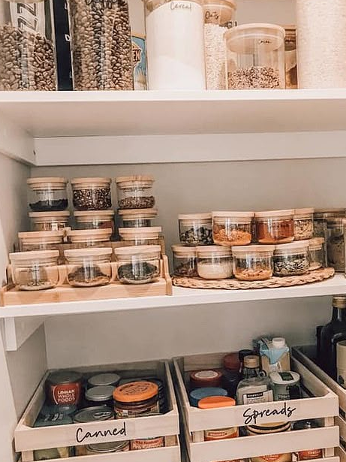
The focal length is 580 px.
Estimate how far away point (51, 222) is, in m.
1.209
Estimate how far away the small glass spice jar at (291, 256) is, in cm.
118.4
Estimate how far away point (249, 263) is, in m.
1.160
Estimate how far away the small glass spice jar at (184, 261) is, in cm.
122.4
